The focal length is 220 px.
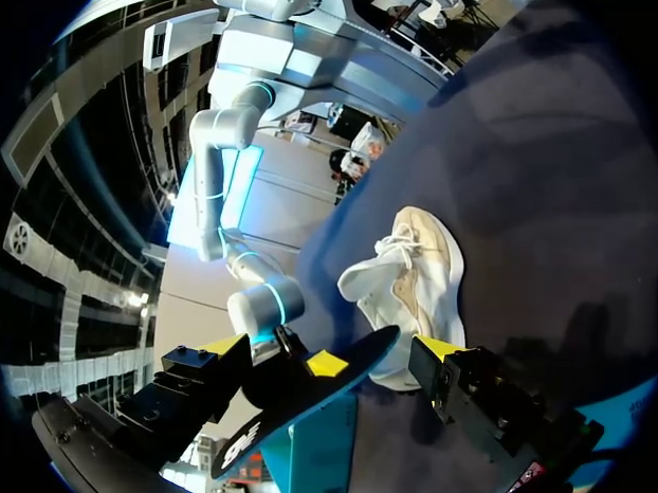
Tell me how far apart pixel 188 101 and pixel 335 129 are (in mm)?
4982

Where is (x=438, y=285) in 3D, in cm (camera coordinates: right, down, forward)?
(13.8, 4.8, 25.6)

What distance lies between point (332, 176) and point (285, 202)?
2.823 feet

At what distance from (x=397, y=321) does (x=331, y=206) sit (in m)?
2.700

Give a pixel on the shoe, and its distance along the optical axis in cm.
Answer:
[413,286], 24.6 cm

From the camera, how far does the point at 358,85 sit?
0.659m

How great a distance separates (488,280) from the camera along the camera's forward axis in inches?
9.21

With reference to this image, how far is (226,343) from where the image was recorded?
8.5 centimetres

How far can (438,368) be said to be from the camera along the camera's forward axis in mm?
67

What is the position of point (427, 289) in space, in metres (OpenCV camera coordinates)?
(0.119, 0.051, 0.246)

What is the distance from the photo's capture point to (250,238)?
2272 millimetres

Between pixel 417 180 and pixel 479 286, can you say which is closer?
pixel 479 286

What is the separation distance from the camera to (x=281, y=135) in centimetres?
304.3

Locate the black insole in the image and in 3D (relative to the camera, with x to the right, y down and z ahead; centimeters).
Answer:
(302, 402), at (-2.4, 13.4, 15.8)

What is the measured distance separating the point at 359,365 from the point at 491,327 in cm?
17.3

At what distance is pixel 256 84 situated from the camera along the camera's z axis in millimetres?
585

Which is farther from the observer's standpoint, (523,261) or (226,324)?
(226,324)

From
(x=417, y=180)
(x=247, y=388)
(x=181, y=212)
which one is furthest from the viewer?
(x=181, y=212)

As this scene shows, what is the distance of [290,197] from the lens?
2678 millimetres
